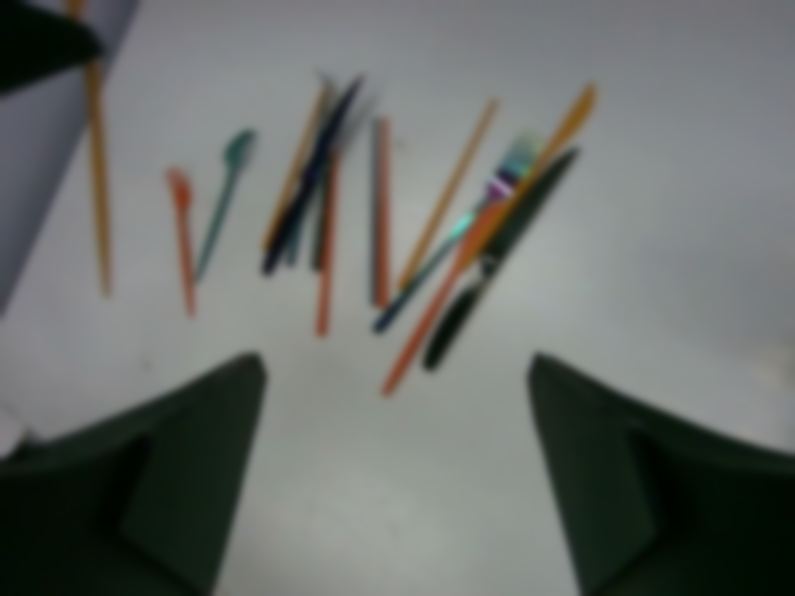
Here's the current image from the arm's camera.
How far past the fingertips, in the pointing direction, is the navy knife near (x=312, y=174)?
0.318 meters
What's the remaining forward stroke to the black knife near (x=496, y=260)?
0.202 meters
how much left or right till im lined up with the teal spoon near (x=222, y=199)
left: 0.187 meters
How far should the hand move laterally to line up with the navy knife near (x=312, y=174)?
left: 0.081 meters
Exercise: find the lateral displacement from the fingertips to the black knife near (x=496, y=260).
right: 0.082 meters
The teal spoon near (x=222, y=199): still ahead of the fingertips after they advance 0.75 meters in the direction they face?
no
